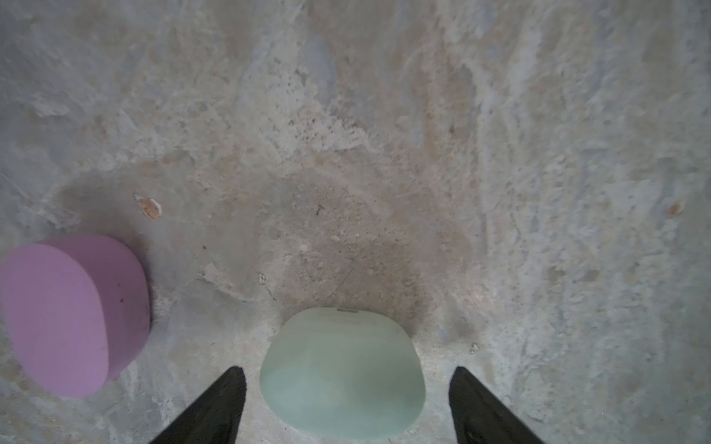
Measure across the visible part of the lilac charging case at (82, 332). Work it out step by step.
Real size ~ 5.7 cm
Edges: (59, 238), (97, 389)
Size in the image = sqrt((97 - 59)**2 + (389 - 238)**2) = 156 px
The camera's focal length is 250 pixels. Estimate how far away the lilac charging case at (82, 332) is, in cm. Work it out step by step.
Distance from the camera = focal length * real size / size in the image = 250 * 5.7 / 156 = 9.1 cm
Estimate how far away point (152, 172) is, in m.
0.10
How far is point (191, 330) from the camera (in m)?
0.12
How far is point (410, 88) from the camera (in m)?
0.09
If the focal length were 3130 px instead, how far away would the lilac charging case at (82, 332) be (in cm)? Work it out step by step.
Distance from the camera = focal length * real size / size in the image = 3130 * 5.7 / 156 = 114.4 cm
